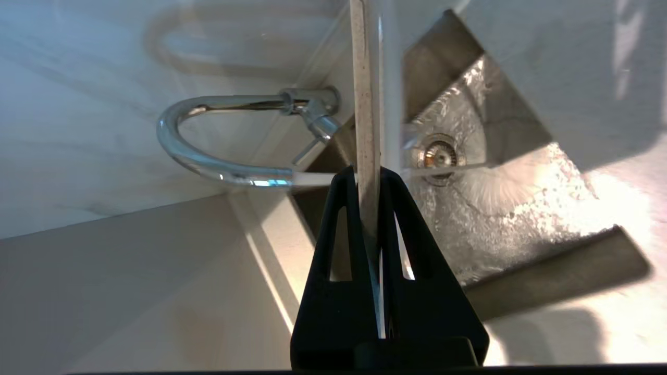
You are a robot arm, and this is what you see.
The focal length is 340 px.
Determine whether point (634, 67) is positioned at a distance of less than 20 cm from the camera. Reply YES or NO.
NO

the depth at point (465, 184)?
72.9 cm or so.

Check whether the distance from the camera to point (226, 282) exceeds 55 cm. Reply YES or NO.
YES

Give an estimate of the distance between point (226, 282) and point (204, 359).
Around 18.2 cm, point to point.

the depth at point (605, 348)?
Its depth is about 38.5 cm.

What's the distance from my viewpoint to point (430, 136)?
The camera is 79.6 cm from point (430, 136).

